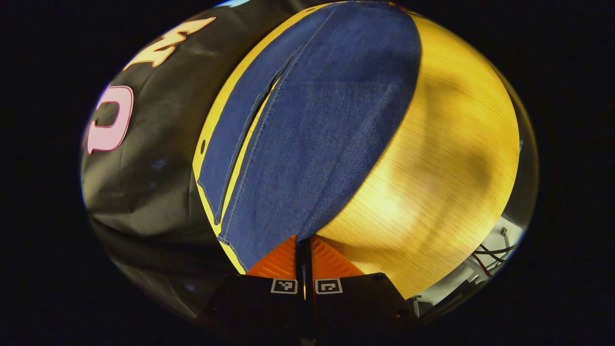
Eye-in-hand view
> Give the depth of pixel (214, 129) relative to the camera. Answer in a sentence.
It's about 38.6 cm away.
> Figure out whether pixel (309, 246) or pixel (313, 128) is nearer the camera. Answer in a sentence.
I'd say pixel (309, 246).
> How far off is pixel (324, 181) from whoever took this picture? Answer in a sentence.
It's roughly 12.9 cm from the lens.
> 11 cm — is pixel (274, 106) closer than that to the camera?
No.
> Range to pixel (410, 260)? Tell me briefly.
7.7 cm from the camera.
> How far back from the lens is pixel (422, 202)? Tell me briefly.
Roughly 8.0 cm.
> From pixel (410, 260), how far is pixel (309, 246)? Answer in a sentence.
I'd say 8.1 cm.
